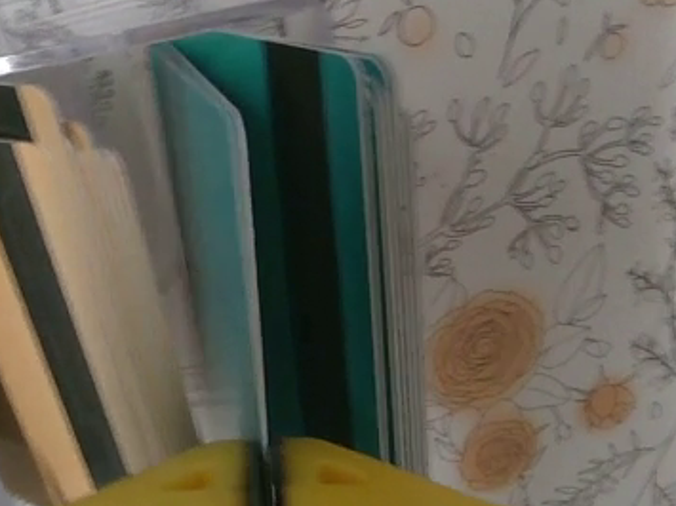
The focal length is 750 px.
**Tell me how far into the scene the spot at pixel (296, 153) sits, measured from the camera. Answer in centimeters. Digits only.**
9.9

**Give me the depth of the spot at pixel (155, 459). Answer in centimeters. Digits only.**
11.8

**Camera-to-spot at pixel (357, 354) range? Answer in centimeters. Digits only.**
10.7

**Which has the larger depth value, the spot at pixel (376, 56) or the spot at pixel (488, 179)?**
spot at pixel (488, 179)

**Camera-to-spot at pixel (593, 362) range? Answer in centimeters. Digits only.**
23.9

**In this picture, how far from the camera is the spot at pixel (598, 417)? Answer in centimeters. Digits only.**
25.0

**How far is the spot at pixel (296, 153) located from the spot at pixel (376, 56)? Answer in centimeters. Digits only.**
7.8

